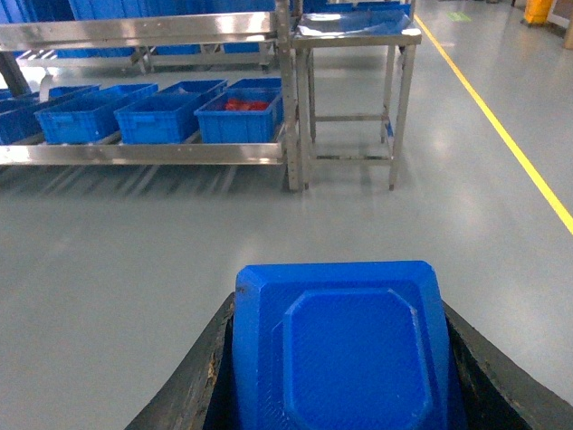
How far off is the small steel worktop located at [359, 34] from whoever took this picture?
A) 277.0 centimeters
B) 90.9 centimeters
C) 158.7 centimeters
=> C)
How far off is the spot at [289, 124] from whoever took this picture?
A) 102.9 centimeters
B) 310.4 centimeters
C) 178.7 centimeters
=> C)
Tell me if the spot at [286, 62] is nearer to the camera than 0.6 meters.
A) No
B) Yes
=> A)
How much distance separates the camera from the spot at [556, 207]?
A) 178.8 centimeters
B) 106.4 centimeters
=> A)
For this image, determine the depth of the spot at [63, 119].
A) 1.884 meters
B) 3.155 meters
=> A)
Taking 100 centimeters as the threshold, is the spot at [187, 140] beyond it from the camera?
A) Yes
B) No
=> A)
